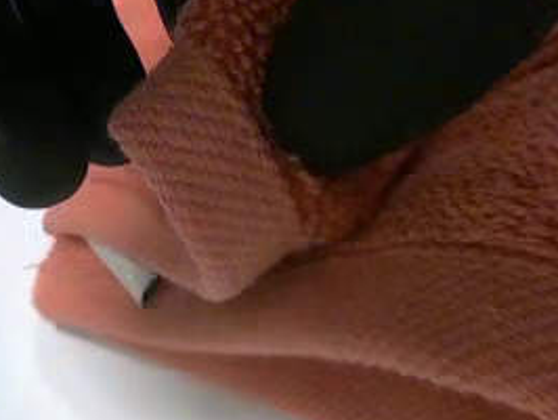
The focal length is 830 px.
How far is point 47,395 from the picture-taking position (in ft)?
0.718

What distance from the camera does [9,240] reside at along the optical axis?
0.279 meters

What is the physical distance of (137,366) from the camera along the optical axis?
0.199 metres

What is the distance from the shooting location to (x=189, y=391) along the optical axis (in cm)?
18.3
